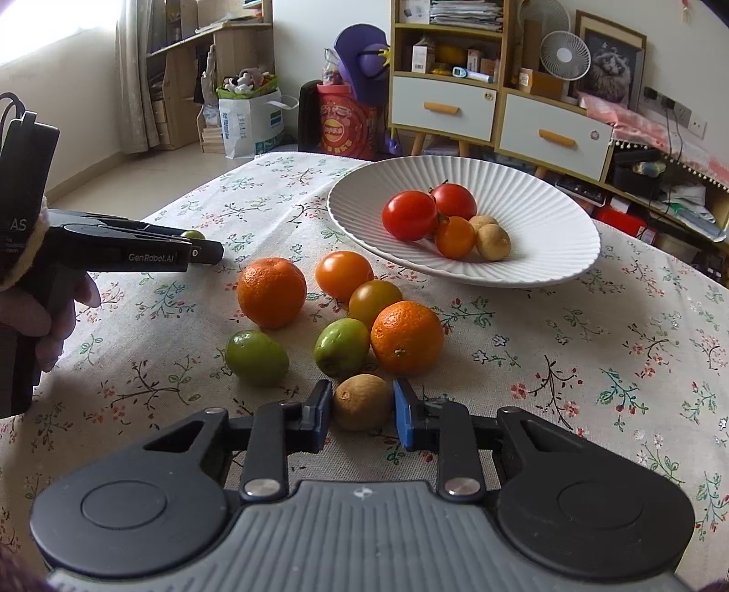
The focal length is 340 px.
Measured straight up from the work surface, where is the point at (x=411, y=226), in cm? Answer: 3.6
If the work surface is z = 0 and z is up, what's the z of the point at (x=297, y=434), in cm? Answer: 5.7
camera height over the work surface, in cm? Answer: 14.8
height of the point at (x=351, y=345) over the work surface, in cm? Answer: 2.1
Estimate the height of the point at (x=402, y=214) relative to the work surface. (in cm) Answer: 4.2
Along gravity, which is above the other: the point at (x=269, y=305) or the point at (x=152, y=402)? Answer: point at (x=269, y=305)
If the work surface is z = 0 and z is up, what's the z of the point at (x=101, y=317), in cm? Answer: 0.0
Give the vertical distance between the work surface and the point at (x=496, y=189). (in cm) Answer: 3.0
